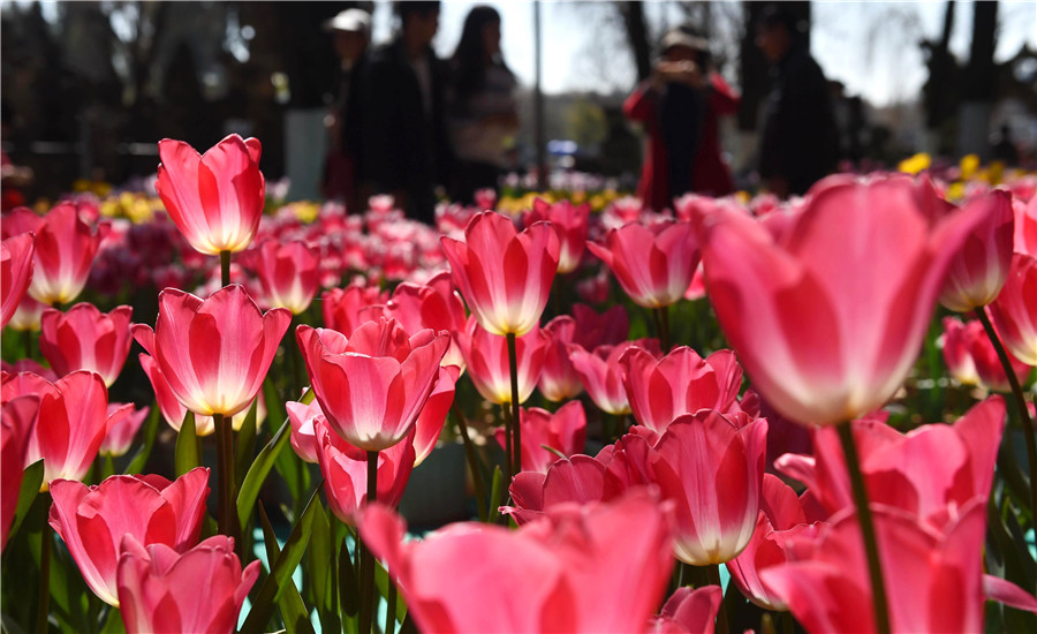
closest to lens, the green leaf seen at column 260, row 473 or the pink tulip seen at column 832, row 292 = pink tulip
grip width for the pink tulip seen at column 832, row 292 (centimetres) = 6.9
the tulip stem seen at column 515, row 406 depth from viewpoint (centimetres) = 70.1
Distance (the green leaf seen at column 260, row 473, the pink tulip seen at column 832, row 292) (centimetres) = 33.7
